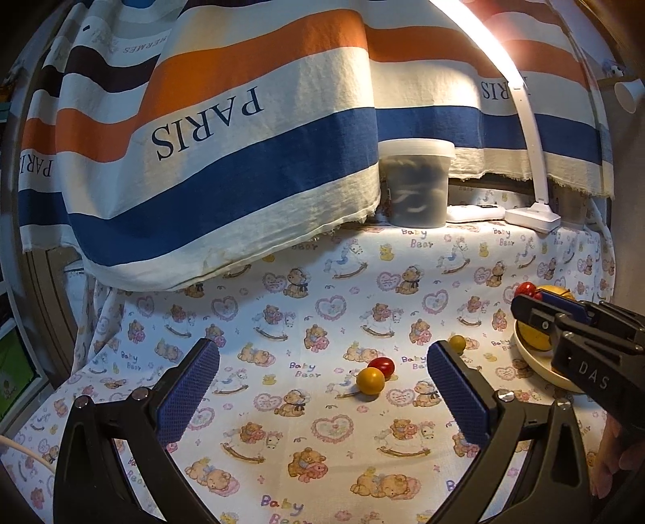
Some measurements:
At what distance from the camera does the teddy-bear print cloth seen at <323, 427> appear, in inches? The depth is 7.3 in.
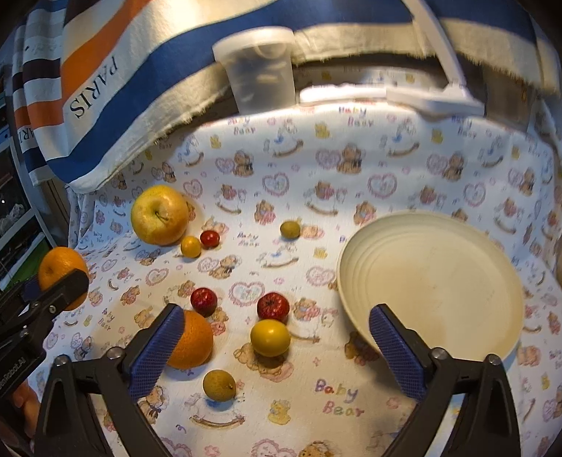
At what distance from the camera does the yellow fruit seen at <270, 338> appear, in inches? The depth is 5.7 in.
